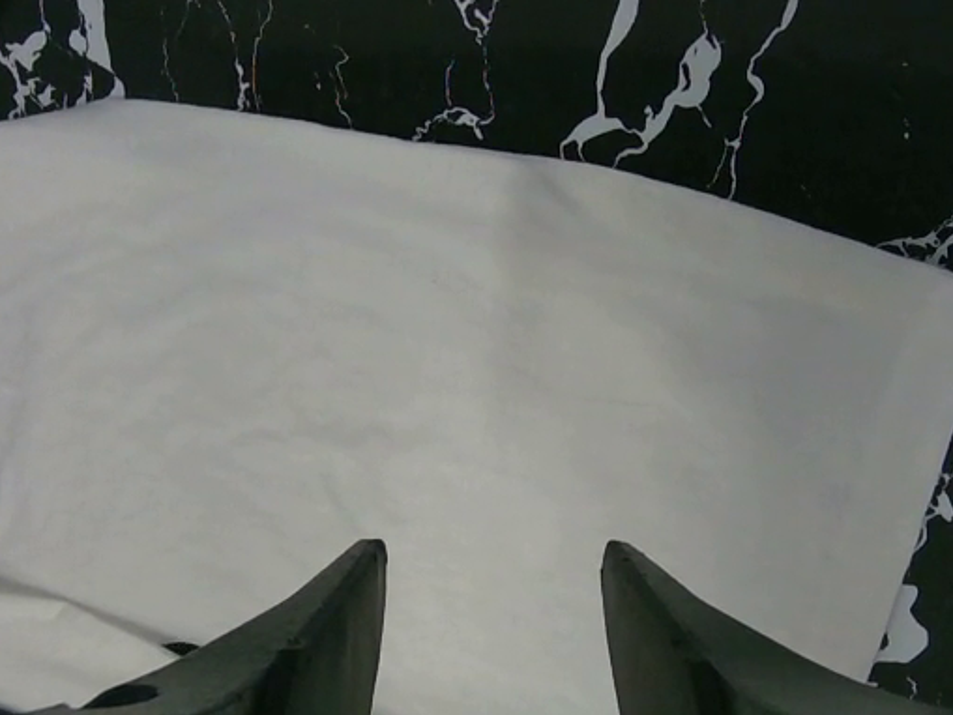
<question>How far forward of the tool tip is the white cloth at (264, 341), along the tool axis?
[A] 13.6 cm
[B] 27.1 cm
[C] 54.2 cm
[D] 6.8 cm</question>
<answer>A</answer>
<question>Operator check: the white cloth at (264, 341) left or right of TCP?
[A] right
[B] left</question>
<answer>B</answer>
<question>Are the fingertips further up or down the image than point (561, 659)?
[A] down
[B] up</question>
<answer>B</answer>
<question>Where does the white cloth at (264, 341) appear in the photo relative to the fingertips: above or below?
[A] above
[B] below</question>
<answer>A</answer>
